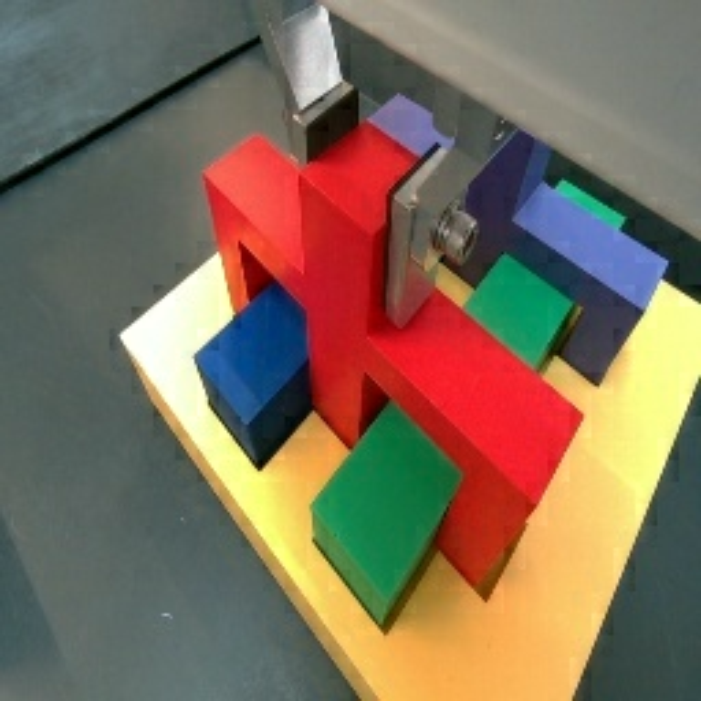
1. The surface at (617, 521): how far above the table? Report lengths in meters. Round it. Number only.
0.05
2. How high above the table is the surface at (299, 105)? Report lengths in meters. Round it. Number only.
0.16
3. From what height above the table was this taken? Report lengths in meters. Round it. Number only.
0.23
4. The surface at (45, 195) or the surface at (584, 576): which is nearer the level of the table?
surface at (45, 195)
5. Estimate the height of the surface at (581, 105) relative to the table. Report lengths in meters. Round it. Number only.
0.20
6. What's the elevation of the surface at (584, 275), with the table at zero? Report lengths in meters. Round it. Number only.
0.09
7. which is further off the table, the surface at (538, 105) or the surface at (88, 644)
surface at (538, 105)
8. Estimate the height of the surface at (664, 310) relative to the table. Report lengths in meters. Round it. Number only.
0.05
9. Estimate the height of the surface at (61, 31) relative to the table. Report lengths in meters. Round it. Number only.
0.05
